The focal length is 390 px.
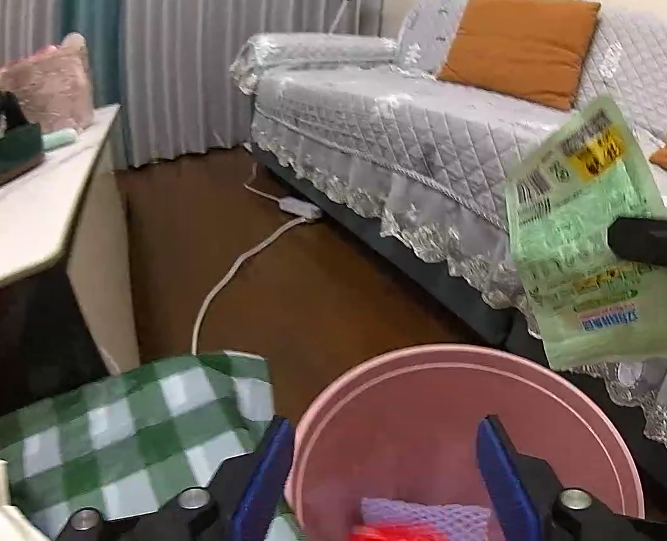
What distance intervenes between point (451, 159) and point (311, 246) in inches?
20.41

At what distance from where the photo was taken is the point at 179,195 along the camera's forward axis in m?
1.450

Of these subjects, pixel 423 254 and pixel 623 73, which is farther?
pixel 623 73

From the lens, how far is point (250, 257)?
3.306 ft

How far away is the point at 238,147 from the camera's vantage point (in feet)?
6.689

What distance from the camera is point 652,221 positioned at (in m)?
0.108

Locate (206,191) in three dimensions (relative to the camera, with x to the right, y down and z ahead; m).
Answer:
(-0.494, -0.312, 1.460)

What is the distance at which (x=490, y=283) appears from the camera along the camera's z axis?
0.579 meters

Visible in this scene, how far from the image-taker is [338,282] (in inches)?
35.52

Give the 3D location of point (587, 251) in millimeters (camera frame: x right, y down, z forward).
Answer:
(111, -11, 148)

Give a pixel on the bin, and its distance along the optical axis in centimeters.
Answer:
(408, 449), 34.6 centimeters

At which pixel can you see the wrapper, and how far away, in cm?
[591, 240], 14.6 cm

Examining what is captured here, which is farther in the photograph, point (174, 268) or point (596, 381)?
point (174, 268)

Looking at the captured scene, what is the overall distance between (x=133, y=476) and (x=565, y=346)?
24.5 cm

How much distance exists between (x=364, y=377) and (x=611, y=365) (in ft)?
1.183

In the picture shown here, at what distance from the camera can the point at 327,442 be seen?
0.875 feet

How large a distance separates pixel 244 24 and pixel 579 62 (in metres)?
1.583

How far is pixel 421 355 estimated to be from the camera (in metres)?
0.309

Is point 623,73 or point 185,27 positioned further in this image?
point 185,27

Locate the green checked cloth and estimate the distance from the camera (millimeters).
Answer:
[142,436], 199 millimeters
